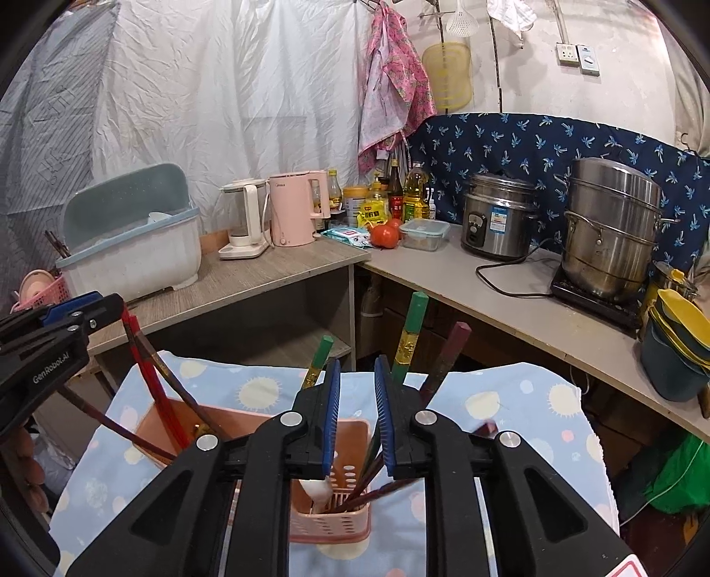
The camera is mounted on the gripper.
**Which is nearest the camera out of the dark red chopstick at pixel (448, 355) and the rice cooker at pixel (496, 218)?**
The dark red chopstick, I think.

